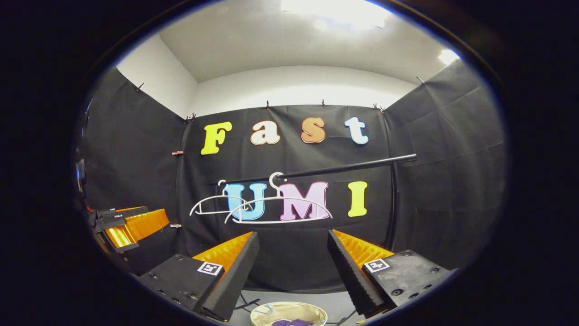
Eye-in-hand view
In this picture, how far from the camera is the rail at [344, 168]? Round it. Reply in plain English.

About 0.35 m from the camera.

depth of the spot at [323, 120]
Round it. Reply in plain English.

Estimated at 1.05 m.

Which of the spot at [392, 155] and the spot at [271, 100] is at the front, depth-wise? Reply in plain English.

The spot at [392, 155] is closest.

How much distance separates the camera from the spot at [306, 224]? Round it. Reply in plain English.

It's about 0.85 m away.

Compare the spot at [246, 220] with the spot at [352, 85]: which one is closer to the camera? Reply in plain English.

Closer: the spot at [246, 220]

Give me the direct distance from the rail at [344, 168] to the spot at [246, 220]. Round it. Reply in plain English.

About 0.78 m apart.

